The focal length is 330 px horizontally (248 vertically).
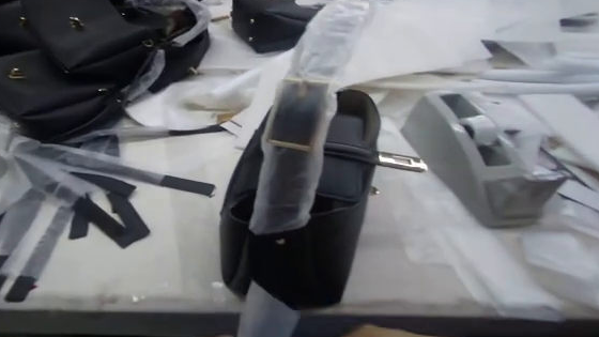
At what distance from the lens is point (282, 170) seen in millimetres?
189

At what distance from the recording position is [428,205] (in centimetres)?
44.6

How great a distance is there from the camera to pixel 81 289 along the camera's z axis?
34.3cm

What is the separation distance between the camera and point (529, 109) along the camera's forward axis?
58.7 centimetres

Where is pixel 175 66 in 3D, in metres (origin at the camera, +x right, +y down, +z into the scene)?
(-0.239, -0.263, 0.589)

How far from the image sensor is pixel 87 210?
1.347ft

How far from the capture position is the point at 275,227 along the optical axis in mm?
217

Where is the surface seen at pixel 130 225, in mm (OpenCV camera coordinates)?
(-211, 95, 403)

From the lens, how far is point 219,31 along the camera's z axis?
77.5cm

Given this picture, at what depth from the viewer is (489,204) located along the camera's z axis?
42.2cm

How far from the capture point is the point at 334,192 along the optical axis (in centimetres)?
28.7

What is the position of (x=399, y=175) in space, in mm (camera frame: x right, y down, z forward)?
(129, 10, 482)

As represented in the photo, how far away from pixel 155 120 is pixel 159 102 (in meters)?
0.053
